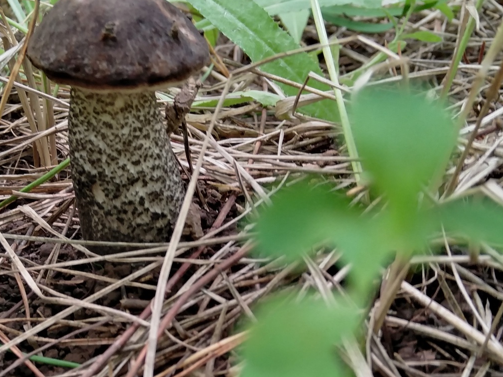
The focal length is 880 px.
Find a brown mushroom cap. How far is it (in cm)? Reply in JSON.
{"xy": [118, 39], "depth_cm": 27.6}
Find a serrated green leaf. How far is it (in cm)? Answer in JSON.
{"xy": [237, 21], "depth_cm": 37.5}
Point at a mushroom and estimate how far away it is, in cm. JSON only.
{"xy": [120, 105], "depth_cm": 30.8}
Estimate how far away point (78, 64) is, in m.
0.28
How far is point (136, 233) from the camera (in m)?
0.34
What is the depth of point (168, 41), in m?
0.28
